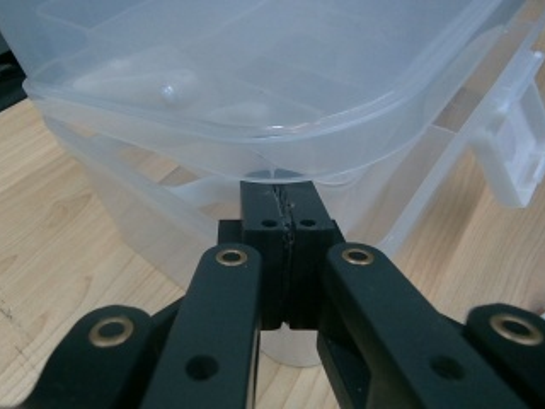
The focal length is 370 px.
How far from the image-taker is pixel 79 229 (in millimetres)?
254

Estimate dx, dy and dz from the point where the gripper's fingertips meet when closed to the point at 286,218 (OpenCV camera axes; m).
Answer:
(0.002, -0.003, -0.020)

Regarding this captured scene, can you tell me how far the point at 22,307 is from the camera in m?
0.21

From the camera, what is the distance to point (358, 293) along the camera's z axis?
0.07 meters

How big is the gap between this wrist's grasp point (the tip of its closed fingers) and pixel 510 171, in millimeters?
141

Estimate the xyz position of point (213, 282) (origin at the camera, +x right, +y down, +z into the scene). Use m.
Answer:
(-0.011, 0.015, 0.069)

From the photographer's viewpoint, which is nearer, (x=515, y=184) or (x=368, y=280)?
(x=368, y=280)

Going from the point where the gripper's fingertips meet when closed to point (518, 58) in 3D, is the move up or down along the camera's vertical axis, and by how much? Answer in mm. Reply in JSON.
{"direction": "up", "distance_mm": 82}

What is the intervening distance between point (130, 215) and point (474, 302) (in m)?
0.21

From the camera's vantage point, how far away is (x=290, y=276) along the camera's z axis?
8.8 centimetres

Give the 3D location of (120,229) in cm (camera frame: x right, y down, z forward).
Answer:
(-10.2, 1.7, 23.8)

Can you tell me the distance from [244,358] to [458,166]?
0.28 metres

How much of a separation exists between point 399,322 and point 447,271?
192 millimetres

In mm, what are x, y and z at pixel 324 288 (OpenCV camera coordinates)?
(11, 18, 81)

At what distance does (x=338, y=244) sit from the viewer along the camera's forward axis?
82 mm

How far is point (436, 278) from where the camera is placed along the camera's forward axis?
227 millimetres

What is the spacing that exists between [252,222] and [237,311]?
0.03 metres

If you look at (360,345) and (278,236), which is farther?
(278,236)

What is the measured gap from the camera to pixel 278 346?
0.617 feet

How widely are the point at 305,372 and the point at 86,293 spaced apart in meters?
0.14

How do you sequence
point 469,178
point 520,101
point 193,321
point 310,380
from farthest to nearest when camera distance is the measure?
point 469,178 > point 520,101 > point 310,380 > point 193,321

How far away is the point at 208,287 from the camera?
0.220 ft

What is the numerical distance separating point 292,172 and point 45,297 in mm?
190

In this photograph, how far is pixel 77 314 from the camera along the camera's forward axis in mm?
211

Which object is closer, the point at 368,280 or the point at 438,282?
the point at 368,280

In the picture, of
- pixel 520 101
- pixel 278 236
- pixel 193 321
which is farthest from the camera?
pixel 520 101

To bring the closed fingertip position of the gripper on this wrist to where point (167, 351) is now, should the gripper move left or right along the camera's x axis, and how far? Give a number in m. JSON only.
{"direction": "left", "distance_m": 0.017}
